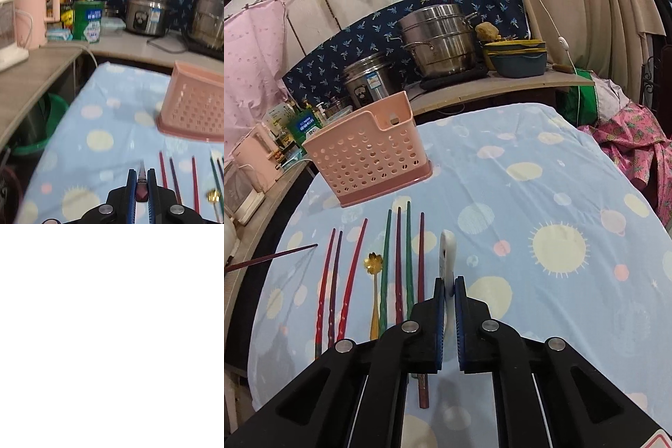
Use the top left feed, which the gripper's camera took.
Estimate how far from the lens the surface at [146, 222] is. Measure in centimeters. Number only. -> 23.1
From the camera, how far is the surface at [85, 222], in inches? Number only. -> 2.6
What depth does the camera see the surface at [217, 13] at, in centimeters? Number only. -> 65.9
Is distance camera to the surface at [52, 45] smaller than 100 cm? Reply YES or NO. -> YES
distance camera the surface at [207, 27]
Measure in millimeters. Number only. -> 720
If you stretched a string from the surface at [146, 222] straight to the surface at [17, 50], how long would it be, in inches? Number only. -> 24.2
